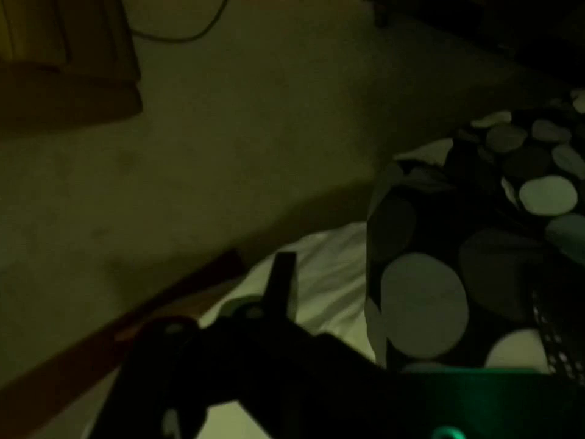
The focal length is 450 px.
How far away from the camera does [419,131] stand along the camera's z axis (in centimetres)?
103.8

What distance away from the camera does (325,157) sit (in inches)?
44.13

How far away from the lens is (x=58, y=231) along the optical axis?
1.42 m

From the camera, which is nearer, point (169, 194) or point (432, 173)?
point (432, 173)

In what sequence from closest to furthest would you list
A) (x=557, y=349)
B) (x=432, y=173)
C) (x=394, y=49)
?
(x=557, y=349)
(x=432, y=173)
(x=394, y=49)

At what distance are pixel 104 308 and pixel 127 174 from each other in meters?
0.43

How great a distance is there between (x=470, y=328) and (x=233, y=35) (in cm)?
99.8

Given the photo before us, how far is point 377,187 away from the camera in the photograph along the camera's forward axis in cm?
53.9

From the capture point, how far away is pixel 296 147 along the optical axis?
44.86 inches

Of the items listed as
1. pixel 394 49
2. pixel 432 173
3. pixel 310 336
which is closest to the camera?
pixel 310 336

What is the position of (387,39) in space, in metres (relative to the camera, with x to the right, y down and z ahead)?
(0.221, -0.418, 1.022)

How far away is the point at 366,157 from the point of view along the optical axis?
108.8cm

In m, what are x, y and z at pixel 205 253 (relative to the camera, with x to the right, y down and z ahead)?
(-0.240, 0.095, 1.277)

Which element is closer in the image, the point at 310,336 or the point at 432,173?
the point at 310,336

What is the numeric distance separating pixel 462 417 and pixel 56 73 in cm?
109.3

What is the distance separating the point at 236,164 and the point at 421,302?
0.88 meters

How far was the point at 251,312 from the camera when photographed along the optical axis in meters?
0.12

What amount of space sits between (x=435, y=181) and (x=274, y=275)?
392 mm

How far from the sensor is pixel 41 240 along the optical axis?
144.3 centimetres

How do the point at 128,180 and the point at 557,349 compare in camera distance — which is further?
the point at 128,180

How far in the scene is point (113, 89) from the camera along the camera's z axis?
1.15 meters

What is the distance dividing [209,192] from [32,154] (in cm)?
56.9

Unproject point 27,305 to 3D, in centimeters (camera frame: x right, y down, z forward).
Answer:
(-84.5, 27.5, 151.5)
